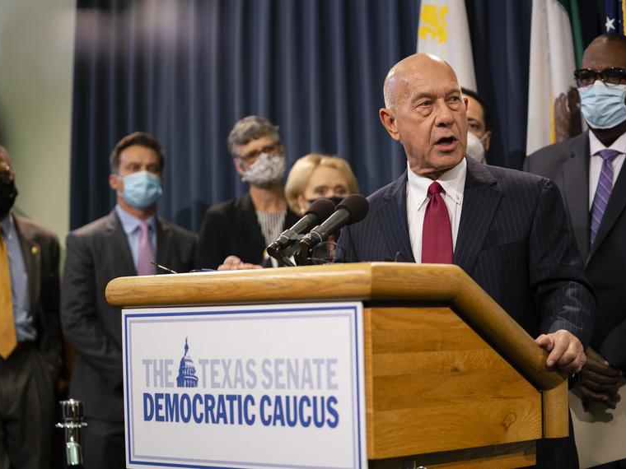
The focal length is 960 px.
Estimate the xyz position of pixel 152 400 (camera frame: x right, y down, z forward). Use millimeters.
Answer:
(-329, 341, 1976)

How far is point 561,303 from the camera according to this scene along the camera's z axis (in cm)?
222

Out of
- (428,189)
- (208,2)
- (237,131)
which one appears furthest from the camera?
(208,2)

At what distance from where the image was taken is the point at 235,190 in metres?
5.62

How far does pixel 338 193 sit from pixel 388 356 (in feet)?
8.75

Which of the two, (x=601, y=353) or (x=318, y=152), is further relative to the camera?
(x=318, y=152)

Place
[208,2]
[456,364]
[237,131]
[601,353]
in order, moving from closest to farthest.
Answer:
[456,364]
[601,353]
[237,131]
[208,2]

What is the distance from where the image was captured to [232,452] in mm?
1809

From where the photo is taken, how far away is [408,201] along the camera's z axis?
2.51 metres

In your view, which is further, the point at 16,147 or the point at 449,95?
the point at 16,147

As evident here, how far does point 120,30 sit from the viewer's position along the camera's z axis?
6.10 metres

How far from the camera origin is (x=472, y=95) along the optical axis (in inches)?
171

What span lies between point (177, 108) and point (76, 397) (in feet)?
6.84

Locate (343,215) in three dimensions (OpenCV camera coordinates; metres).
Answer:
(0.06, -0.04, 2.01)

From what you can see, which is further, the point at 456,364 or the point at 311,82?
the point at 311,82

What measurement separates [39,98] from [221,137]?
1.51 m

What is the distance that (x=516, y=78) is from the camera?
4647 mm

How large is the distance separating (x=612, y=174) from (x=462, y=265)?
56.1 inches

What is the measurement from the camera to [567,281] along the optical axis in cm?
228

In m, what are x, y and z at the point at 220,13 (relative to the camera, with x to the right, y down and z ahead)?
(-0.55, -1.31, 5.71)

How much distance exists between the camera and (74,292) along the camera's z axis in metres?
4.48

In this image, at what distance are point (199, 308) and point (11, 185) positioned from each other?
3.28 m

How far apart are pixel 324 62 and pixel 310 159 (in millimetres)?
1079
